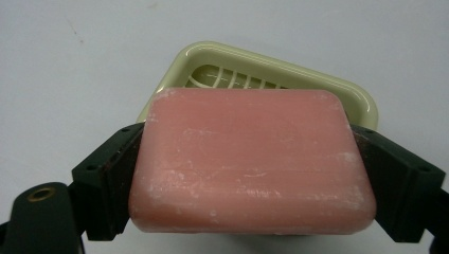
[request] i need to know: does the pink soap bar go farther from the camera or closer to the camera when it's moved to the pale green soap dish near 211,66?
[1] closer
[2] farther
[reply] [2]
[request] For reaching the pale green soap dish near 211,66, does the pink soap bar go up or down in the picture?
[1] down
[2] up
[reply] [2]
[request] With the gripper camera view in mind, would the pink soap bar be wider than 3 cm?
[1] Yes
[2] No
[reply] [1]
